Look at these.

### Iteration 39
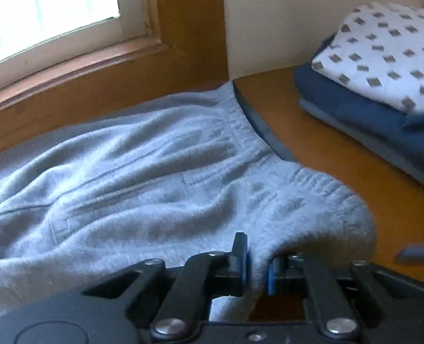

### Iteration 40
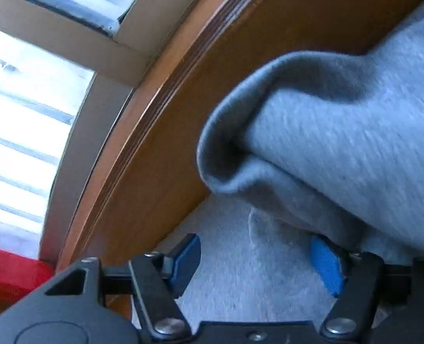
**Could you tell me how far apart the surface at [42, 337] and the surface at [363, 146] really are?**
10.0 cm

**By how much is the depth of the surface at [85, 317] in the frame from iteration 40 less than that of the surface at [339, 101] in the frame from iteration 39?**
24.2 cm

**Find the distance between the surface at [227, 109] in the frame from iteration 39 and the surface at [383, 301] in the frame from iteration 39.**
34.2 cm

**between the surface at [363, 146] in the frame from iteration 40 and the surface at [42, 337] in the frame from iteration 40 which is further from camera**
the surface at [363, 146] in the frame from iteration 40

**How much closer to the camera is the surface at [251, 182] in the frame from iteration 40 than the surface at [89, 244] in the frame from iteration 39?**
12.8 cm

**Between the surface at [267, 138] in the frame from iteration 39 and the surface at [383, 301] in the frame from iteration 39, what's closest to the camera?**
the surface at [383, 301] in the frame from iteration 39

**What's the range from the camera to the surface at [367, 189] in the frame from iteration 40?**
7.8 cm

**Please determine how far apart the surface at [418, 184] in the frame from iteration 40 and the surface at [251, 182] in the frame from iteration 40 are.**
5.8 cm

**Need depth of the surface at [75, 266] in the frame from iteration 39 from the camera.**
21.2 cm

